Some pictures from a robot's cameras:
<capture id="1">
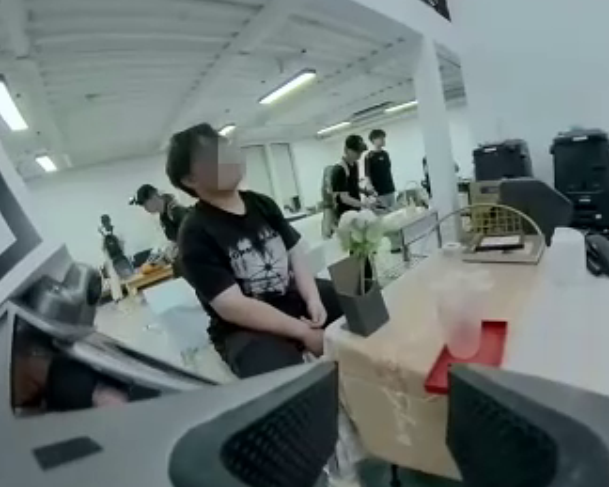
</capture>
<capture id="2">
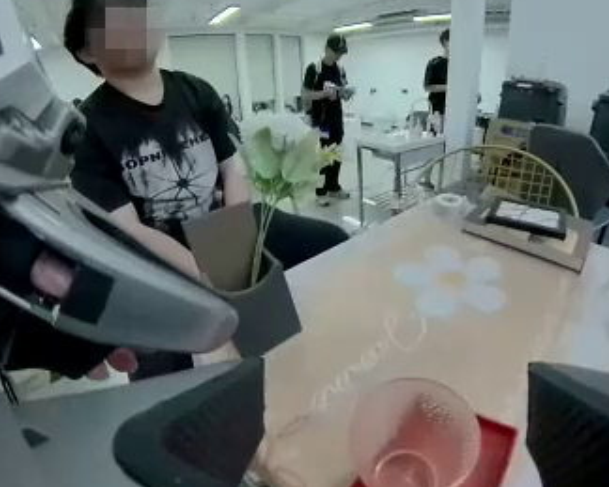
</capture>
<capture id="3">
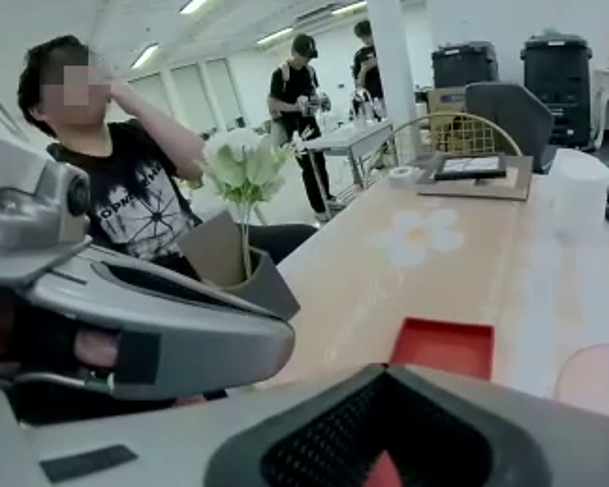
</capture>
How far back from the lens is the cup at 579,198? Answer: 0.27 m.
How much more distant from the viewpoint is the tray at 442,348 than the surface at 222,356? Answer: 0.15 m.
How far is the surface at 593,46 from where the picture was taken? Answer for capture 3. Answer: 1.34 m.
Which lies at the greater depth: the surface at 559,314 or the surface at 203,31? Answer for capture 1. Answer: The surface at 203,31.
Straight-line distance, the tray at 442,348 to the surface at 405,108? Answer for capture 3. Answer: 2.53 m.
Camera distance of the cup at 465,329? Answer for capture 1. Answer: 0.40 m.
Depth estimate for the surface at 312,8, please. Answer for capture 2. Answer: 3.98 m.
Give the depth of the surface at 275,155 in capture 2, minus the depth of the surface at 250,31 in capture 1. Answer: -1.92 m.
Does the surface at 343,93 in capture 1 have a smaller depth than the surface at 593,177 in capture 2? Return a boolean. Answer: False
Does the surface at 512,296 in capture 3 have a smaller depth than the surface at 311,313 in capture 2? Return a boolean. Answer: True
